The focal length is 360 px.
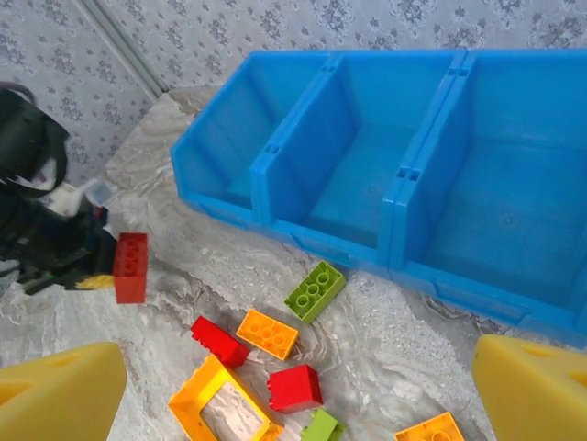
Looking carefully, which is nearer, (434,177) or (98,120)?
(434,177)

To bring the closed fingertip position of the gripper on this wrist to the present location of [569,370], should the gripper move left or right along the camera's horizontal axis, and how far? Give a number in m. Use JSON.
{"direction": "right", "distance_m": 0.053}

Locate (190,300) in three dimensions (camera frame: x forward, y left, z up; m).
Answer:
(0.456, 0.133, -0.102)

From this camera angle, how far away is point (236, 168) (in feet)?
1.786

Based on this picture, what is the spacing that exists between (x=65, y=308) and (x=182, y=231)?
0.690 ft

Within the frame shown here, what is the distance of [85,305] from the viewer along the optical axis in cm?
51.8

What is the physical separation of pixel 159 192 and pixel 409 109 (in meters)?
0.417

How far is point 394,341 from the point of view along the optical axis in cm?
34.3

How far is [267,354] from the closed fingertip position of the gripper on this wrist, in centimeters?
30.7

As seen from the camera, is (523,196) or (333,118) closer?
(523,196)

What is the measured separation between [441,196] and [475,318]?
124 millimetres

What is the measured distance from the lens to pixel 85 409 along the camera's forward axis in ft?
0.257

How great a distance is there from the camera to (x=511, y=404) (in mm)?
79

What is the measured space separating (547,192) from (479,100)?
0.119 metres

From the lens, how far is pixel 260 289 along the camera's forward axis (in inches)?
16.87

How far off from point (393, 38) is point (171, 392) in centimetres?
55.6

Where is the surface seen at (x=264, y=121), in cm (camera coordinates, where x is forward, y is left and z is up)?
(57.0, 4.8, 15.8)

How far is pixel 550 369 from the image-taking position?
2.76 inches

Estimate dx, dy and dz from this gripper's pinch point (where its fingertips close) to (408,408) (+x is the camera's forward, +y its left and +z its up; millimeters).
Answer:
(215, -98, -127)

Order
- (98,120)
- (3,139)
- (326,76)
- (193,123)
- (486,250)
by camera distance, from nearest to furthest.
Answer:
(3,139) < (486,250) < (326,76) < (193,123) < (98,120)

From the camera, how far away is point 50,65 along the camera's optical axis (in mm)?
664

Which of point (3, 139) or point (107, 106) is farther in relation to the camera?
point (107, 106)

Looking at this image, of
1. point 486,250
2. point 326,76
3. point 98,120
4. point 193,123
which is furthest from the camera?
point 98,120

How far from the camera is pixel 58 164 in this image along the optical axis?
1.095 feet

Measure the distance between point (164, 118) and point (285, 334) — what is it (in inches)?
22.47

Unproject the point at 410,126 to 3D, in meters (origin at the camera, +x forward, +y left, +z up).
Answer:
(0.461, -0.149, 0.122)

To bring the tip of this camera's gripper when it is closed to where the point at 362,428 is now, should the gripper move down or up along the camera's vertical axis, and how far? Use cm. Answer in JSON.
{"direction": "down", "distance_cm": 14.7}
